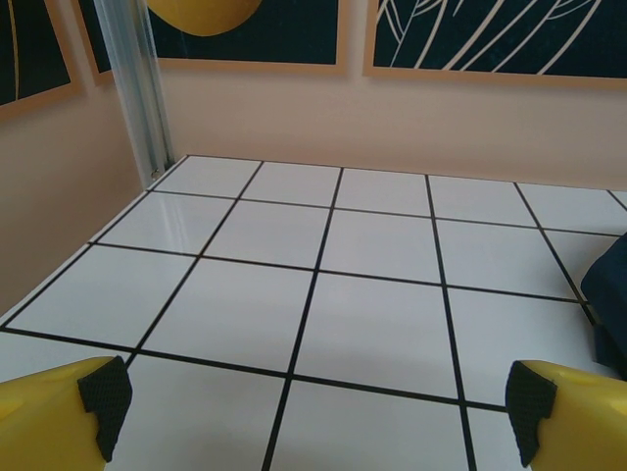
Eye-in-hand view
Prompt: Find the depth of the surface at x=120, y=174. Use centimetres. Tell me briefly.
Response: Around 44.4 cm.

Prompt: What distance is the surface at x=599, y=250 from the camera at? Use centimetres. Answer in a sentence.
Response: It's 33.7 cm away.

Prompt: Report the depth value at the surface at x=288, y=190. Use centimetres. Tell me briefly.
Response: Around 42.4 cm.

